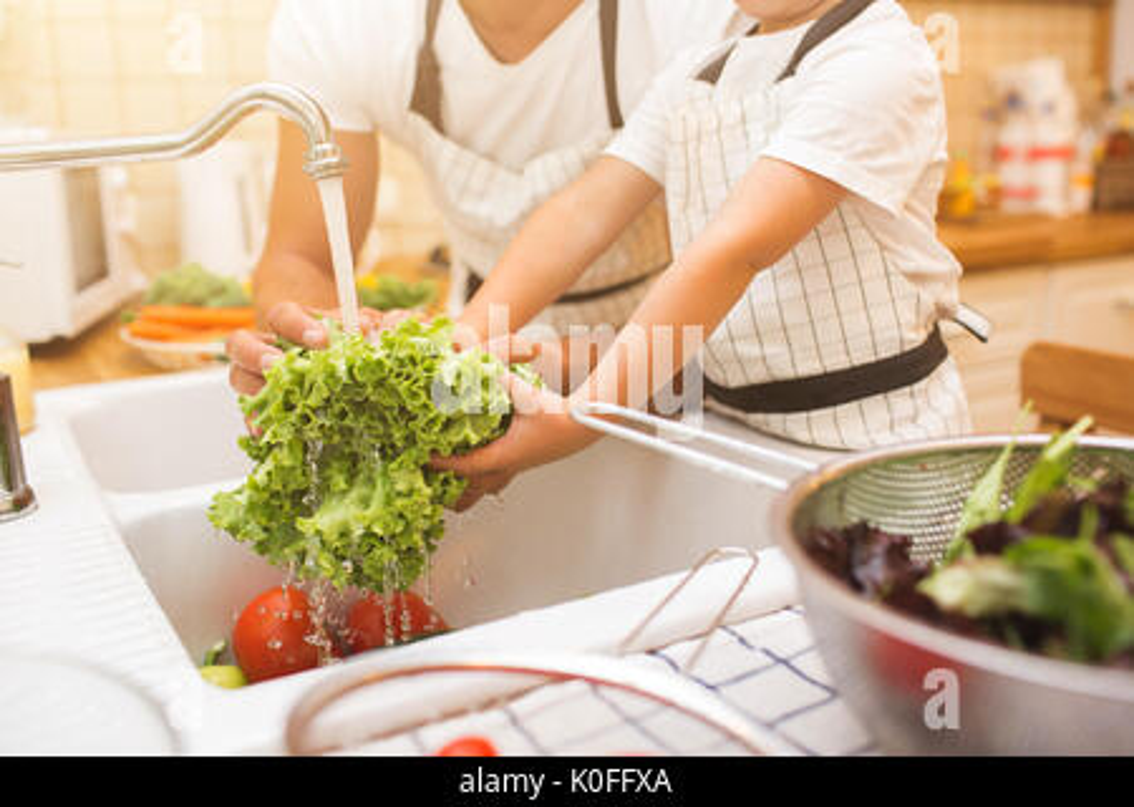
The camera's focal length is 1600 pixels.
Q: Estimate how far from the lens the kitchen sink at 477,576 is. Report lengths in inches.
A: About 50 inches
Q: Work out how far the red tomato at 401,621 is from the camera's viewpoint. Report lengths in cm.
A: About 115 centimetres
